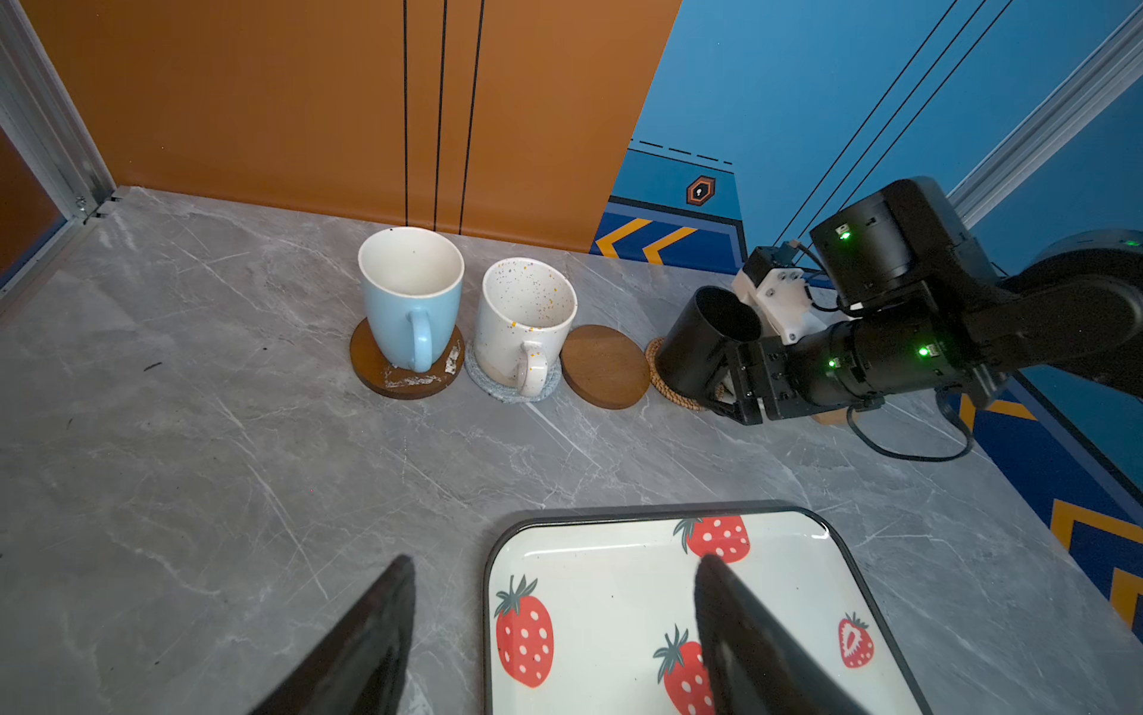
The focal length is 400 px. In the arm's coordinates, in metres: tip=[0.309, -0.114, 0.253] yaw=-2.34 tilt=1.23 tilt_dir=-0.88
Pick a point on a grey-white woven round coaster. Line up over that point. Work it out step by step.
Grey-white woven round coaster: at (495, 385)
Spot straight below the gripper: (450, 690)
Offset right in the picture ≈ 0.005 m
Offset up in the picture ≈ 0.229 m
Picture right, in the arm's axes = (cos(yaw), sin(yaw)) = (cos(-2.34), sin(-2.34)) = (-0.696, -0.718)
Picture up, in the arm's axes = (-sin(yaw), cos(yaw)) = (0.718, -0.696)
Move = offset right × picture right + offset up × picture up = 0.005 × (-0.696, -0.718) + 0.229 × (0.718, -0.696) = (0.161, -0.163) m
New position = tip + move = (0.309, -0.114) + (0.161, -0.163) = (0.470, -0.277) m
Length of the move = √(0.161² + (-0.163)²) = 0.229 m
Already lined up (within 0.02 m)? 0.229 ≥ 0.02, so no
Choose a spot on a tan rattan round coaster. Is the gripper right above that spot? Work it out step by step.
Tan rattan round coaster: at (661, 374)
Spot straight below the gripper: (450, 690)
Offset right in the picture ≈ 0.200 m
Offset up in the picture ≈ 0.279 m
Picture right, in the arm's axes = (cos(yaw), sin(yaw)) = (cos(-2.34), sin(-2.34)) = (-0.696, -0.718)
Picture up, in the arm's axes = (-sin(yaw), cos(yaw)) = (0.718, -0.696)
Move = offset right × picture right + offset up × picture up = 0.200 × (-0.696, -0.718) + 0.279 × (0.718, -0.696) = (0.061, -0.338) m
New position = tip + move = (0.309, -0.114) + (0.061, -0.338) = (0.370, -0.452) m
Length of the move = √(0.061² + (-0.338)²) = 0.343 m
Lined up (within 0.02 m)? 0.343 ≥ 0.02, so no
